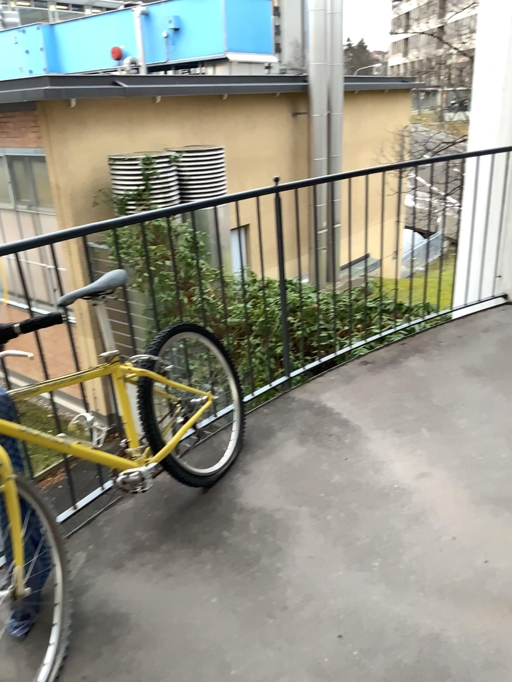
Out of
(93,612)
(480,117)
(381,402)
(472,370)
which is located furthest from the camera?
(480,117)

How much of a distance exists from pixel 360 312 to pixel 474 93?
2.05 meters

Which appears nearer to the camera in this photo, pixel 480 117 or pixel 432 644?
pixel 432 644

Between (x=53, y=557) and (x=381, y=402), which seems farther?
(x=381, y=402)

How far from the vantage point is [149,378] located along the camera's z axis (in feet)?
6.69

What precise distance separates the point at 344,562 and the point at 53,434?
979 millimetres

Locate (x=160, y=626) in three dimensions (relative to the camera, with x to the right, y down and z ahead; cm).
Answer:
(-27, 83, 160)

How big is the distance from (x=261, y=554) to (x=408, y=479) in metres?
0.67

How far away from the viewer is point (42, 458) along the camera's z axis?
162 cm

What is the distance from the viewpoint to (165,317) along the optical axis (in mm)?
2258

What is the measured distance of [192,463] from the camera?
2275 millimetres

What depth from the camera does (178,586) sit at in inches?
68.0

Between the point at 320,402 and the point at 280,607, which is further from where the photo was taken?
the point at 320,402

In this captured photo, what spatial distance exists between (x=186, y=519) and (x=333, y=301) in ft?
4.96

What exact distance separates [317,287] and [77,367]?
1460 mm

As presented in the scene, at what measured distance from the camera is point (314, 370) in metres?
3.01

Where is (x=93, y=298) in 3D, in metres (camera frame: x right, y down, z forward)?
(-0.56, -0.12, 1.97)

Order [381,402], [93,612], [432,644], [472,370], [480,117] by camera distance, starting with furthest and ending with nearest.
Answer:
[480,117] > [472,370] > [381,402] > [93,612] > [432,644]

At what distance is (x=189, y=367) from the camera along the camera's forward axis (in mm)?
2314

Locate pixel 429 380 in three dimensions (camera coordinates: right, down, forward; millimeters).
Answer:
(892, 243, 2895)

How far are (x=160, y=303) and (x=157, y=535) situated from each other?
2.83 ft

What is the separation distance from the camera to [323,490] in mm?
2131

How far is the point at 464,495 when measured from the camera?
2.06 m
